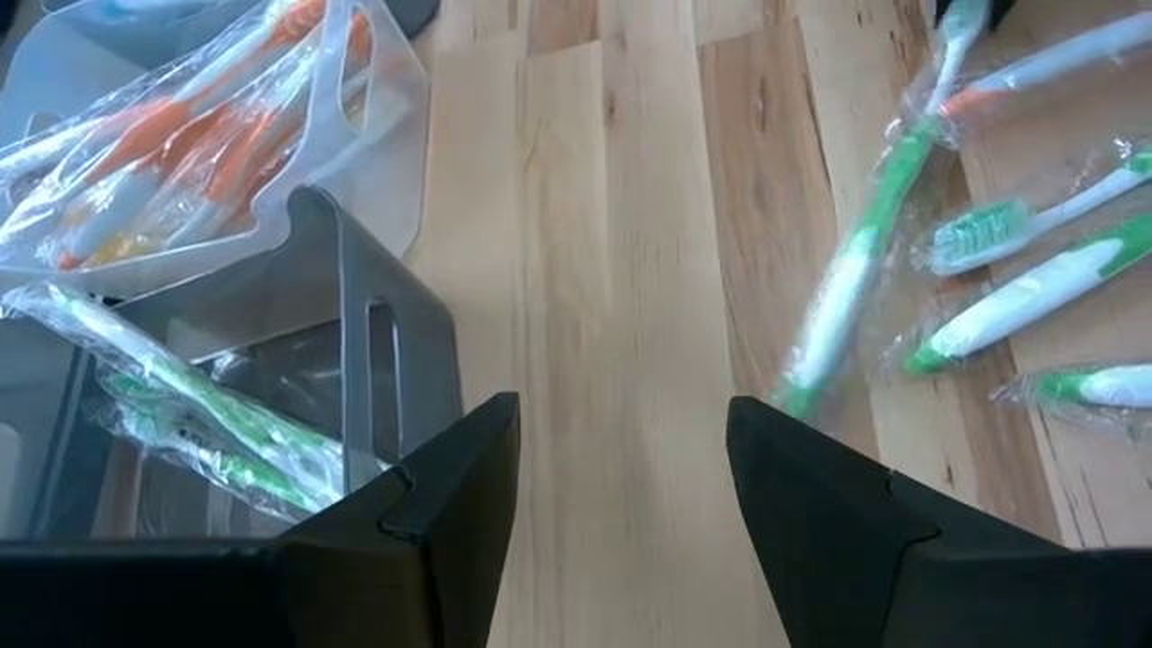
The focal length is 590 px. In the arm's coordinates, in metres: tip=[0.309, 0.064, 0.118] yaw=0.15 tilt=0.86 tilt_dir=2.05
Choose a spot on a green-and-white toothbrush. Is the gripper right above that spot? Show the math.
Green-and-white toothbrush: pixel (1109, 252)
Going straight down, the gripper lands at: (718, 510)
Error right in the picture ≈ 0.126 m
Error up in the picture ≈ 0.066 m
Picture right, in the arm's axes = (cos(yaw), sin(yaw)) = (cos(0.15), sin(0.15)) = (0.989, 0.149)
Picture up, in the arm's axes = (-sin(yaw), cos(yaw)) = (-0.149, 0.989)
Move = error right × picture right + error up × picture up = 0.126 × (0.989, 0.149) + 0.066 × (-0.149, 0.989) = (0.115, 0.084) m
New position = tip + move = (0.309, 0.064) + (0.115, 0.084) = (0.424, 0.148) m
Length of the move = √(0.115² + 0.084²) = 0.142 m
Lined up (within 0.02 m)? 0.142 ≥ 0.02, so no
